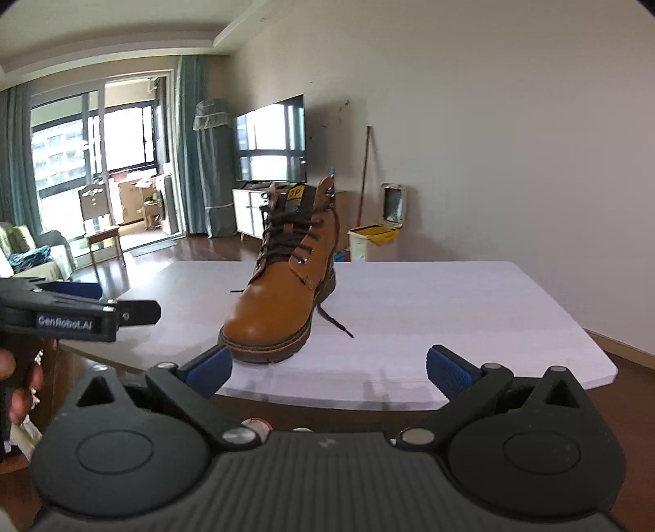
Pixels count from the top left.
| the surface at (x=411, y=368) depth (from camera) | 36 centimeters |
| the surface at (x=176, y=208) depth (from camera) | 403 centimeters |
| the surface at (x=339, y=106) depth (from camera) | 225 centimeters |
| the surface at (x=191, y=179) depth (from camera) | 369 centimeters |
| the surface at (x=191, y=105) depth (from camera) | 332 centimeters |
